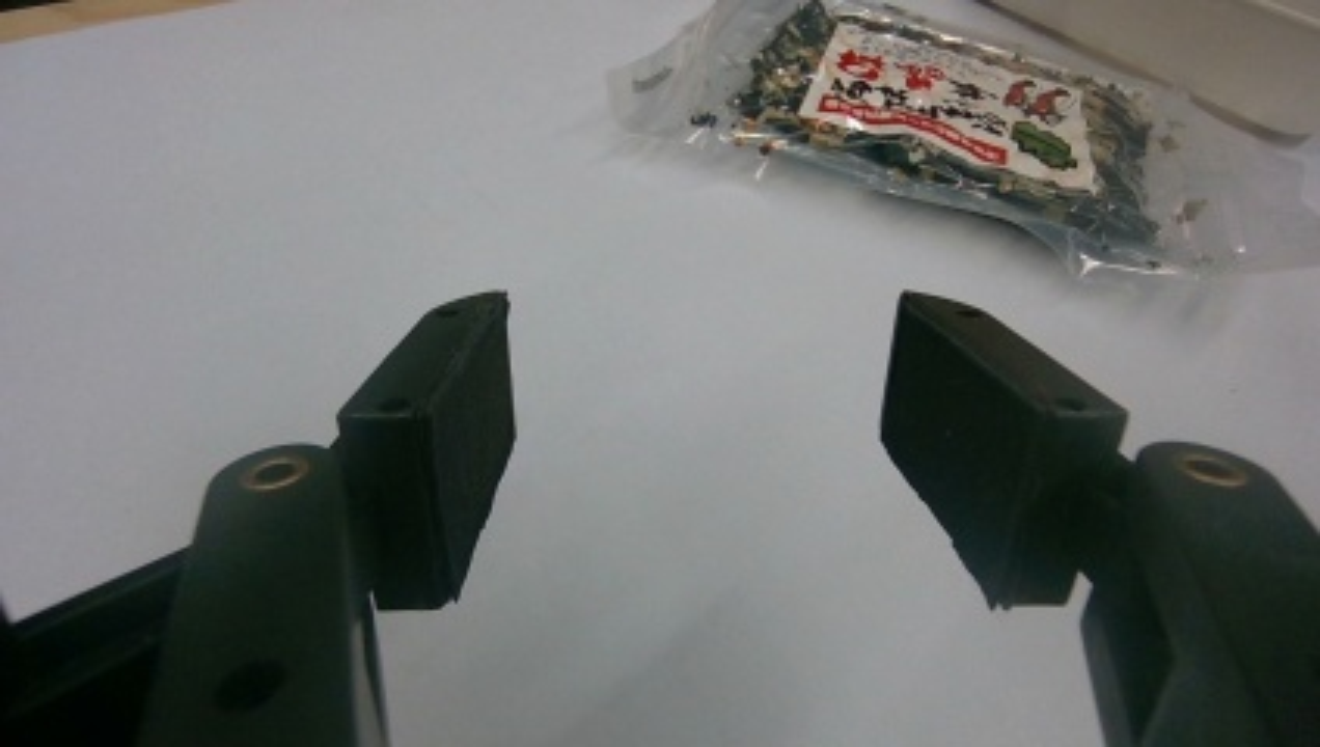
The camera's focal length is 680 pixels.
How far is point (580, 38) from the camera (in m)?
0.327
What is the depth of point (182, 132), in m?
0.248
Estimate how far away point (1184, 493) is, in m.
0.067
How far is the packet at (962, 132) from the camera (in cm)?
28.0
